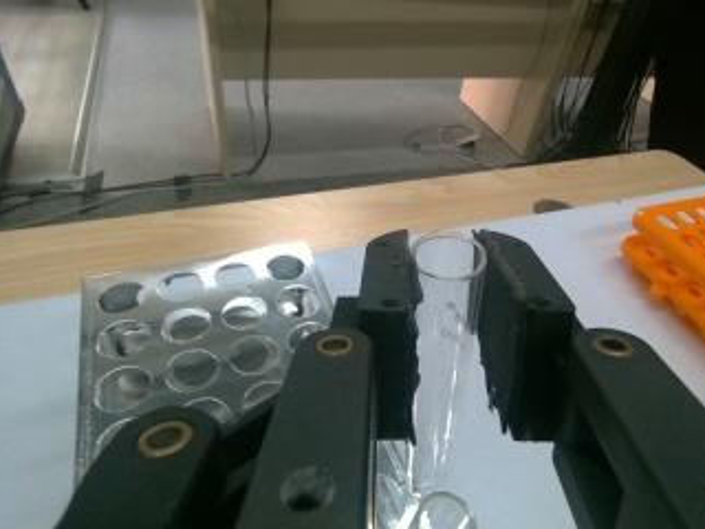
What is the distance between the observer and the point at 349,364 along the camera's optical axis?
0.226 feet

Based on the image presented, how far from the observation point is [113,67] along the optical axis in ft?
7.333

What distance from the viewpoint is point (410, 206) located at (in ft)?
1.450

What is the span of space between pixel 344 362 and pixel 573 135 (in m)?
1.583

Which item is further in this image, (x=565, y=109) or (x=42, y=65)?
(x=42, y=65)

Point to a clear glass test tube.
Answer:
[446,331]

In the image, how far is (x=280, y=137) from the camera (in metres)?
1.840

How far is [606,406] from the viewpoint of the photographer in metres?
0.059

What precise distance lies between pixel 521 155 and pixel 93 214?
1.506 m

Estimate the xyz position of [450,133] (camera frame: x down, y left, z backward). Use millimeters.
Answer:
(-553, -417, -1991)

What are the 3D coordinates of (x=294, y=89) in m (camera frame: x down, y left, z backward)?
(-0.795, 0.258, -2.199)

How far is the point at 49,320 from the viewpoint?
0.968 feet

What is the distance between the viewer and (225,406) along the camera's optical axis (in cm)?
17.7

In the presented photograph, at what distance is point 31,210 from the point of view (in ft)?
4.670

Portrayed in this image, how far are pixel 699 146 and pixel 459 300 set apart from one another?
1.431 meters

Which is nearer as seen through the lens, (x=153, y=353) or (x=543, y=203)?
(x=153, y=353)

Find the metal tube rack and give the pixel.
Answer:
[192,331]

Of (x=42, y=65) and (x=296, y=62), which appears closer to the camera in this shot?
(x=296, y=62)

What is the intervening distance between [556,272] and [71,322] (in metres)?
0.327
